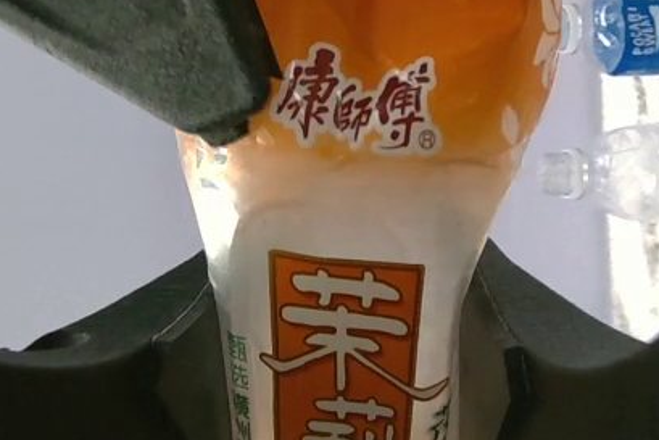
[request] Suppose the picture is rotated 270 degrees clockwise. Is the blue-labelled bottle at (x=651, y=23) then in the bottom or top half? Return JSON.
[reply] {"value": "top"}
[request] In a y-up frame laid over the photo, is the y component of the offset vector from the blue-labelled bottle at (x=651, y=23) toward the white cap at (x=563, y=168) negative or positive? Return JSON.
[reply] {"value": "negative"}
